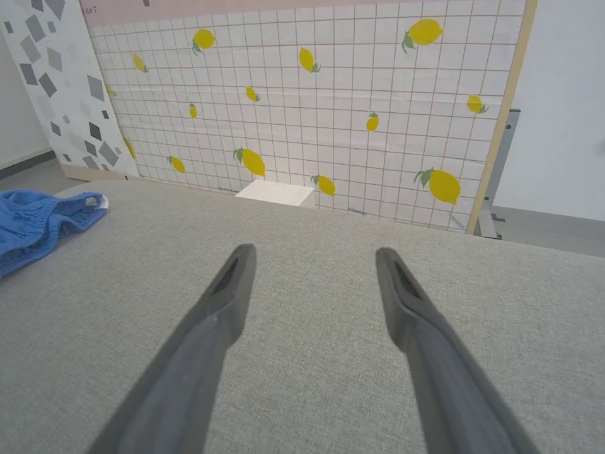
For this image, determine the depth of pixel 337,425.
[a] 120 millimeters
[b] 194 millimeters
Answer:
b
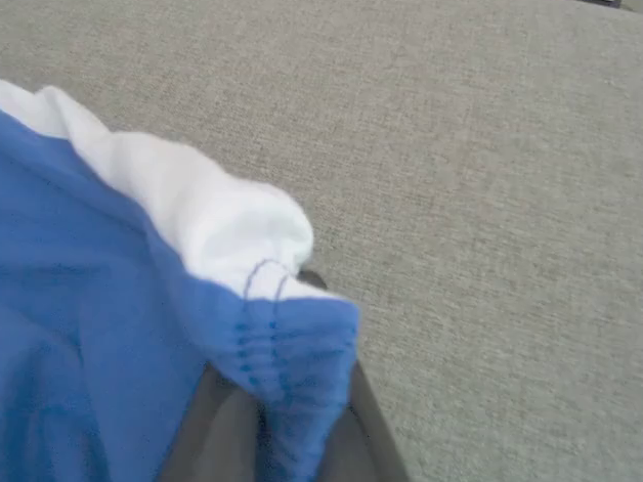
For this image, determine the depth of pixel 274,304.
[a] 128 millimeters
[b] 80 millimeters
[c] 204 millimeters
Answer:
b
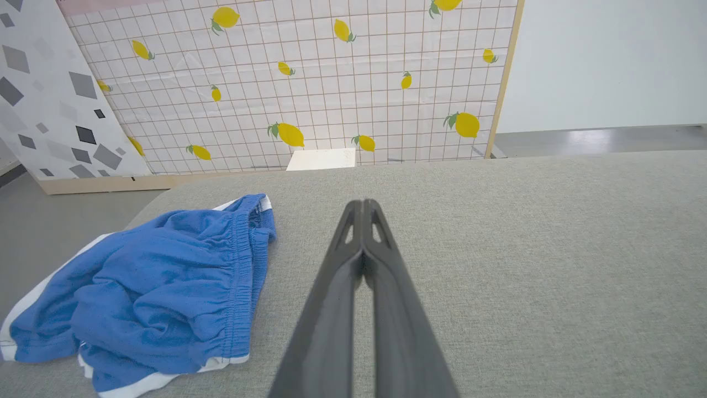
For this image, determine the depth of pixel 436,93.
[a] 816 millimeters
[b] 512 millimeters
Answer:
a
